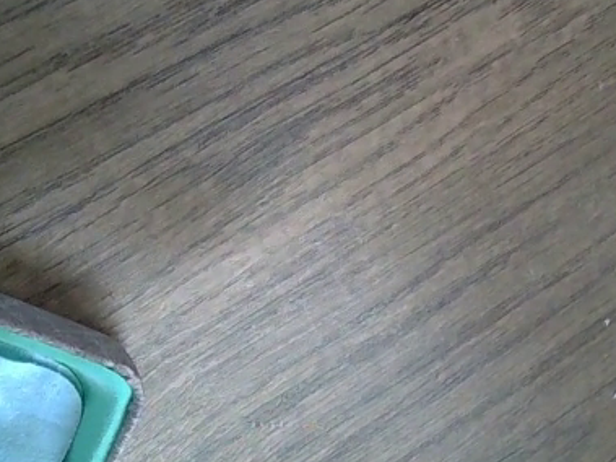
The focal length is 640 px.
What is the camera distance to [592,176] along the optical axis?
167 mm

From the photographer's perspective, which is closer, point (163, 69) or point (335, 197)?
point (163, 69)

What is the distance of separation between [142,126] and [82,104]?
1.1 cm

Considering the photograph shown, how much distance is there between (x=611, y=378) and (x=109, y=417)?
5.87 inches

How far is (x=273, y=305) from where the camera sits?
0.140 m

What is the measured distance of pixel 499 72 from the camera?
0.148 meters

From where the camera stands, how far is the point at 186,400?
0.451ft

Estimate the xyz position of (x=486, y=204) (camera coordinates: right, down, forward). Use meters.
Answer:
(0.043, -0.006, 0.156)

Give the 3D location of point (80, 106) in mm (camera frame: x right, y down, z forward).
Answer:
(-41, -22, 114)

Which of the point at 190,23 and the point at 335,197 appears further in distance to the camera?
the point at 335,197

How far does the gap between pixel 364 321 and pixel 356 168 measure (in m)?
0.037

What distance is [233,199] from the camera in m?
0.130

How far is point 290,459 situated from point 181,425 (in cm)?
3.1

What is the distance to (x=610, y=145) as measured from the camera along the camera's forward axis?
167 mm

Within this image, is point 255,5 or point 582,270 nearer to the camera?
point 255,5

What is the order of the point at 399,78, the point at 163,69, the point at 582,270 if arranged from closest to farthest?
the point at 163,69 → the point at 399,78 → the point at 582,270

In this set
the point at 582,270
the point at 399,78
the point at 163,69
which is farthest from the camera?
the point at 582,270

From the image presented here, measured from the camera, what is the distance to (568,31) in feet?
0.501

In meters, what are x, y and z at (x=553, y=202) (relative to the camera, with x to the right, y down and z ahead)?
(0.061, -0.007, 0.165)

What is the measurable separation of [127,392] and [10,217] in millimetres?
41

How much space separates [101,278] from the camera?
12.3cm

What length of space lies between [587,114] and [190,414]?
11.9 centimetres

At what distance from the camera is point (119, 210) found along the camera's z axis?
0.121m
